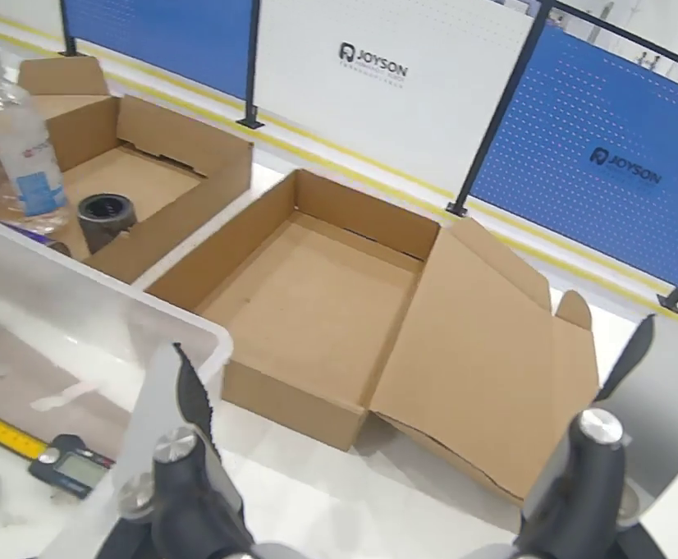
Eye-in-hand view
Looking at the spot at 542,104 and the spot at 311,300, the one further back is the spot at 542,104.
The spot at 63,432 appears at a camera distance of 0.31 metres.
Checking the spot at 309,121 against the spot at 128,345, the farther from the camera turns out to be the spot at 309,121.
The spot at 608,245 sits 2.18 metres from the camera.
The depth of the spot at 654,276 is 2.13 metres.
